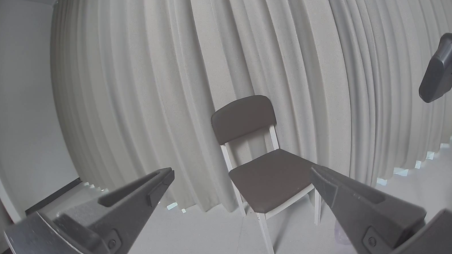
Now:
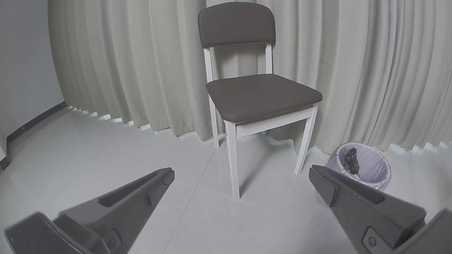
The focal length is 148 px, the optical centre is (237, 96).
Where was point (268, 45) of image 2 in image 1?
[271, 126]
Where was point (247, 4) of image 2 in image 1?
[248, 99]
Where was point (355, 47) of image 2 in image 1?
[343, 115]
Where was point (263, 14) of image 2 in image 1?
[262, 104]
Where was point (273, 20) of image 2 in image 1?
[271, 106]
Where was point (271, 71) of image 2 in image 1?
[278, 146]
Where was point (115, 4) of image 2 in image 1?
[128, 104]
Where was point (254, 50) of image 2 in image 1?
[260, 132]
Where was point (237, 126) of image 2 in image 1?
[265, 213]
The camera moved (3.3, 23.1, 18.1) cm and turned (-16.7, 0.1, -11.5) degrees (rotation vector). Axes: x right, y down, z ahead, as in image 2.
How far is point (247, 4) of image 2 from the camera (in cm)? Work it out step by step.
Same point in image 1: (248, 99)
Lens distortion: too large to triangulate
Depth ≈ 64.9 cm
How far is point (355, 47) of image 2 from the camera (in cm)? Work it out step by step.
Same point in image 1: (343, 115)
Lens distortion: too large to triangulate
Depth ≈ 53.2 cm
